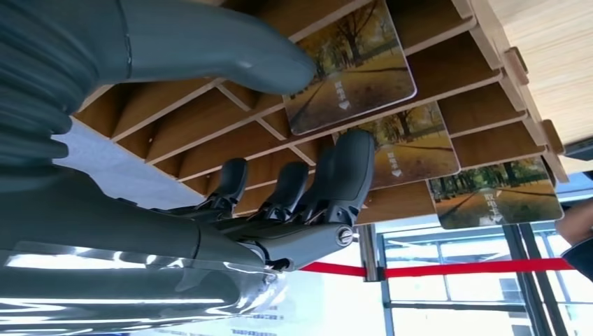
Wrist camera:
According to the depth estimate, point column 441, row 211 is 18.5 cm from the camera.
